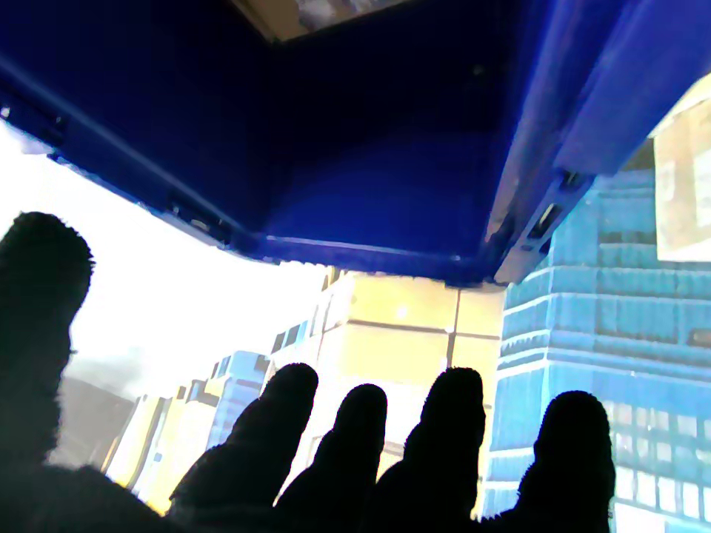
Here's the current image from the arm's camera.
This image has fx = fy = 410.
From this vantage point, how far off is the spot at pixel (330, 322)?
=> 35.2 cm
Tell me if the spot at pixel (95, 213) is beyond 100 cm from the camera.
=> no
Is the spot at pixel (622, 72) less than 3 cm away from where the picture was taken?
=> no
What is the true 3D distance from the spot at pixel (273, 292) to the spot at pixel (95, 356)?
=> 27.5 cm
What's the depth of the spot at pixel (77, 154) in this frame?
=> 16.3 cm
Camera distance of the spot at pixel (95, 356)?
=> 48.2 cm
